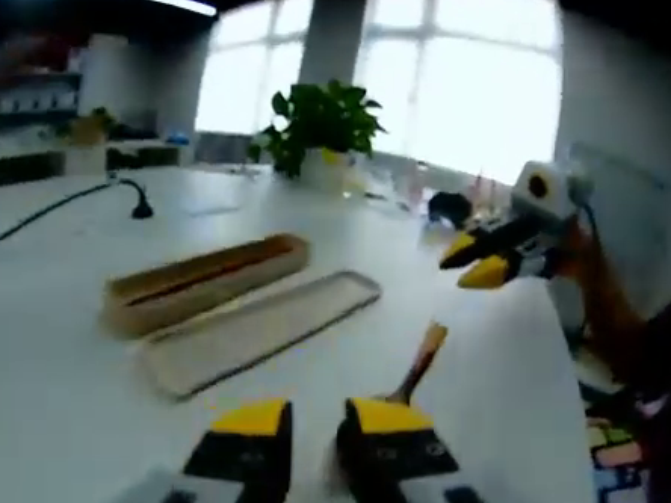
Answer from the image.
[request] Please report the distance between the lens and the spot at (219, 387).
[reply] approximately 0.165 meters
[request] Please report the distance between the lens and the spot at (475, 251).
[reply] approximately 0.290 meters
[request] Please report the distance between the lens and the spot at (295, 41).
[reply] approximately 2.776 meters
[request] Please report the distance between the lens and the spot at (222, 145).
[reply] approximately 3.005 meters
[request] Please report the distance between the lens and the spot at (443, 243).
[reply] approximately 0.610 meters
